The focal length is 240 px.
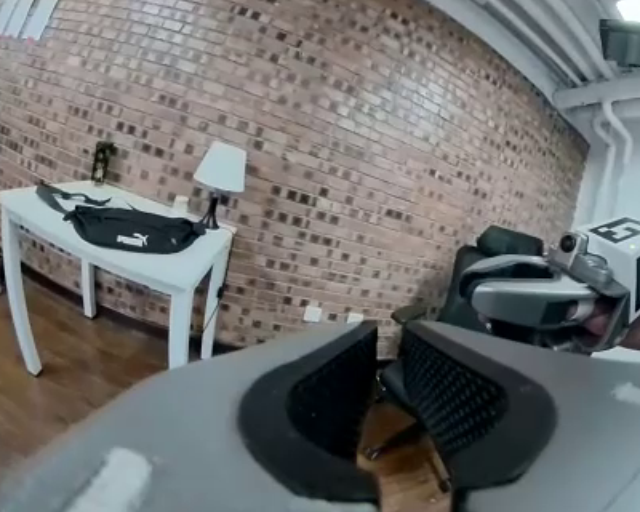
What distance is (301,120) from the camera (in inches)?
42.07

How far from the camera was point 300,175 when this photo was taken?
115.9cm

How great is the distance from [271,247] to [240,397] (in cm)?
122.6

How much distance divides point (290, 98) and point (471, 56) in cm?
118.6

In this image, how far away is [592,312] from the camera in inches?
4.48

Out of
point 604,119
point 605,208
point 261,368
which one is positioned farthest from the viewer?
point 605,208

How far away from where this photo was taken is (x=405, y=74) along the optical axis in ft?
3.328

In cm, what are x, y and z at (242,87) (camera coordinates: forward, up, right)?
(98.7, 76.8, -41.1)

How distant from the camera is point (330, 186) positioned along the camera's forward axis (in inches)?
46.98

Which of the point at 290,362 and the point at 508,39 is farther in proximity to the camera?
the point at 508,39

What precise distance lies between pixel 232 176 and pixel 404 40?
45.84 inches

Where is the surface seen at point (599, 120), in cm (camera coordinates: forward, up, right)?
(90.4, 101.6, 222.2)

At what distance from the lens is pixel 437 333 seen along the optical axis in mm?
92

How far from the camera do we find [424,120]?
1.115 metres

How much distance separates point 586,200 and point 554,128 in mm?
873

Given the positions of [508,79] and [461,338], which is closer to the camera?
[461,338]

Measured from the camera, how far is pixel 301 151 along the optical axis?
112.0cm

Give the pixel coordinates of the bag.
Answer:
(127,229)
